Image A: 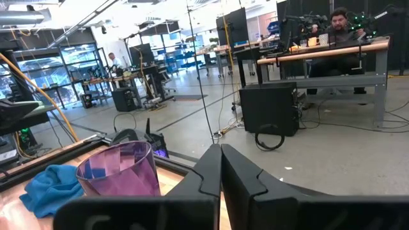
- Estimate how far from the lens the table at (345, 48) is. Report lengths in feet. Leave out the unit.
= 7.0
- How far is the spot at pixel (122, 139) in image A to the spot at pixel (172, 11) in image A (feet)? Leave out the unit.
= 17.8
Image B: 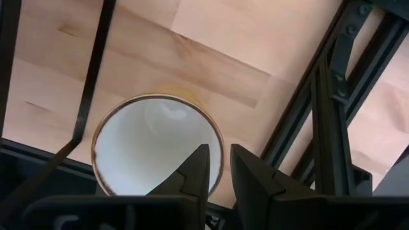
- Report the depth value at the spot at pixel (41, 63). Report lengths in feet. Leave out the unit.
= 0.7
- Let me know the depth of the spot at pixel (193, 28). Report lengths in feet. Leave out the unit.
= 0.8
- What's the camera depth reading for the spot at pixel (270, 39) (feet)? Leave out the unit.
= 0.8
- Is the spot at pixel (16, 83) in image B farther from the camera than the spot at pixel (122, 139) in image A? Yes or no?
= No.
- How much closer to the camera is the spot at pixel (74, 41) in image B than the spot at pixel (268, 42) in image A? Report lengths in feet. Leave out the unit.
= 11.0
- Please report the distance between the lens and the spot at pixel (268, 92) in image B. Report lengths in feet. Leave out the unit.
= 0.9
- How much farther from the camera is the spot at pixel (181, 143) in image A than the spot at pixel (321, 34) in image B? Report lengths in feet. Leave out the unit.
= 8.0
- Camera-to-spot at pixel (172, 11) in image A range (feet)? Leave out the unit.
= 17.6
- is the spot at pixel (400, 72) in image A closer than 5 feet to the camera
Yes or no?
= No.
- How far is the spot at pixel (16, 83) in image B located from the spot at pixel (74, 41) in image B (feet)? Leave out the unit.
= 0.3
